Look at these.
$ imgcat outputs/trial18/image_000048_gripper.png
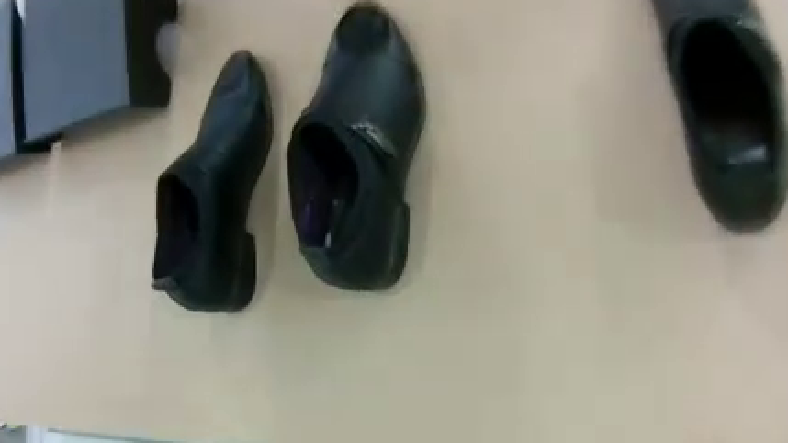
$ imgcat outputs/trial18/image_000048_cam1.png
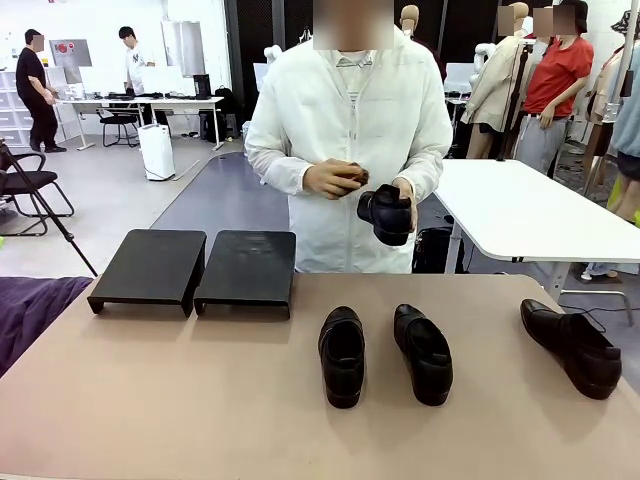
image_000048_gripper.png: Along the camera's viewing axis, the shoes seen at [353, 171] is 20.2 inches out.
